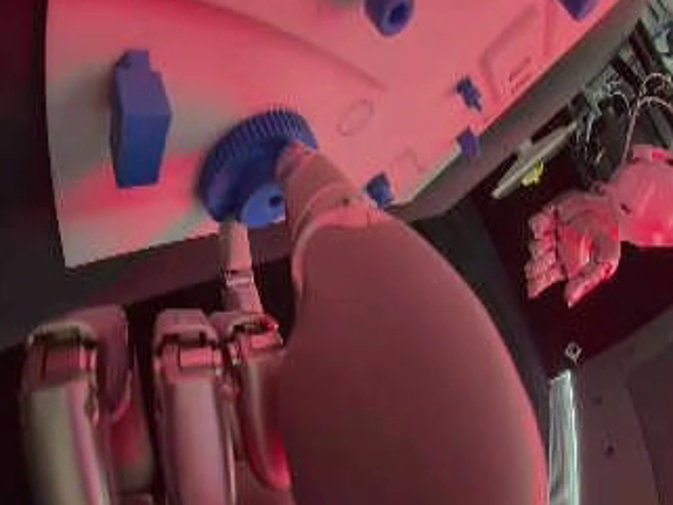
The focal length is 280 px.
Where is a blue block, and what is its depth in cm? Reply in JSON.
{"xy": [139, 105], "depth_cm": 5.6}
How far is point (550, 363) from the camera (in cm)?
194.4
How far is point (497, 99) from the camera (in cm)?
22.2
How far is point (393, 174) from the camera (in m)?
0.258
